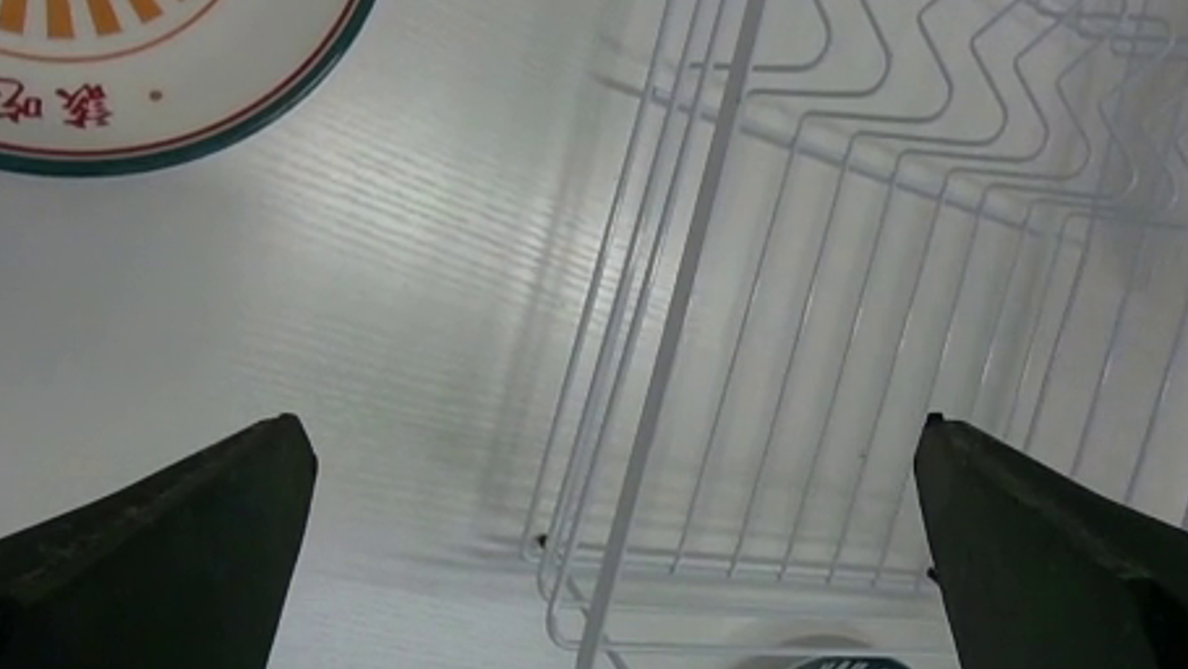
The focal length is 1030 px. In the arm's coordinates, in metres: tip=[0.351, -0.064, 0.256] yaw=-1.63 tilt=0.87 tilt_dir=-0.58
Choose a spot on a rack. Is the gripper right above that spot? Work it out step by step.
Rack: pixel (962, 79)
Where the gripper would land: (280, 277)
Offset right in the image ~ 0.324 m
Offset up in the image ~ 0.078 m
Image right, in the arm's axes = (cos(yaw), sin(yaw)) = (cos(-1.63), sin(-1.63)) = (-0.059, -0.998)
Image up, in the arm's axes = (-sin(yaw), cos(yaw)) = (0.998, -0.059)
Move = offset right * image right + offset up * image up = 0.324 * (-0.059, -0.998) + 0.078 * (0.998, -0.059) = (0.059, -0.328) m
Target = tip + move = (0.351, -0.064) + (0.059, -0.328) = (0.410, -0.392) m
Distance to move = sqrt(0.059**2 + (-0.328)**2) = 0.333 m
Lined up (within 0.02 m)? 0.333 >= 0.02, so no
